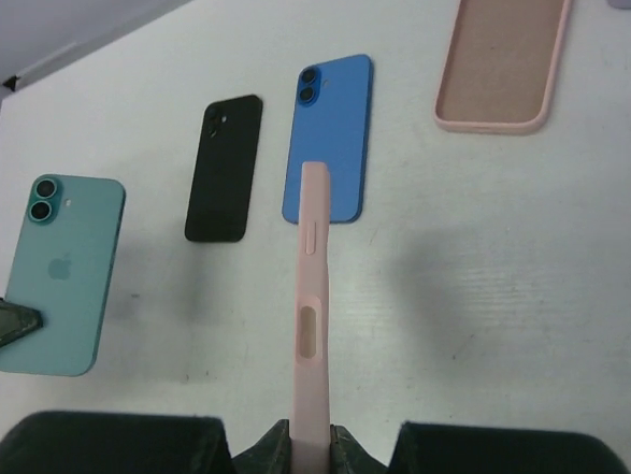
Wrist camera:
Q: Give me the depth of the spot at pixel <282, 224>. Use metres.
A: ~0.334 m
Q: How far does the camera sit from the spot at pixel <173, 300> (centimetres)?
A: ~38.4 cm
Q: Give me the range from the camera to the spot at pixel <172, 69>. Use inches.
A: ~15.7 in
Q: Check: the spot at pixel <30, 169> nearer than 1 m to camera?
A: Yes
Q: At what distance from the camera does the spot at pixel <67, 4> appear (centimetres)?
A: ~48.8 cm
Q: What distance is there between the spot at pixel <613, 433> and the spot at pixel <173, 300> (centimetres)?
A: ~33.2 cm
